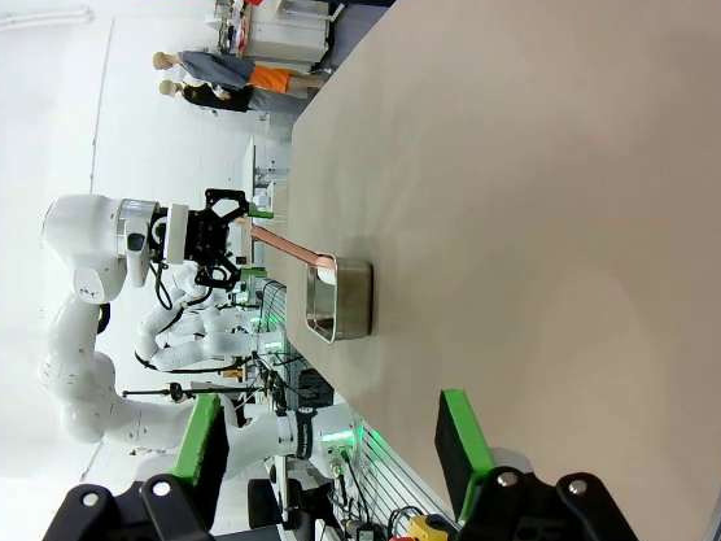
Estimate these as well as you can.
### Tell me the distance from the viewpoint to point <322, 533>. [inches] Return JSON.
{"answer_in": 50.4}

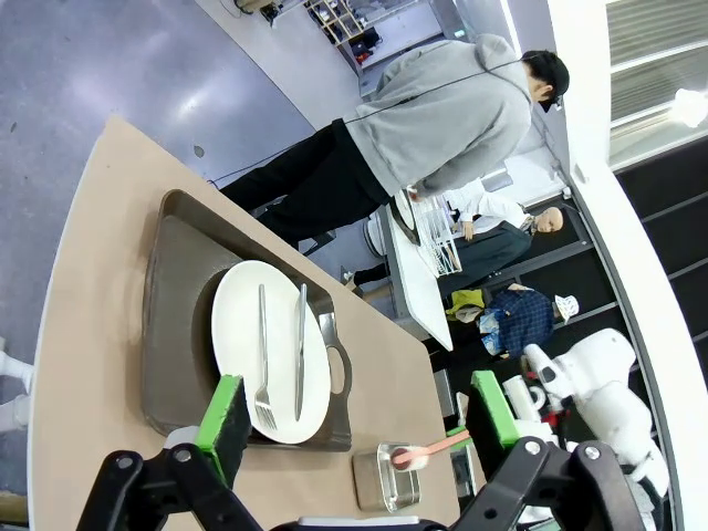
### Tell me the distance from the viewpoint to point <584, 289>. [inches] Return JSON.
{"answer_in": 146.4}

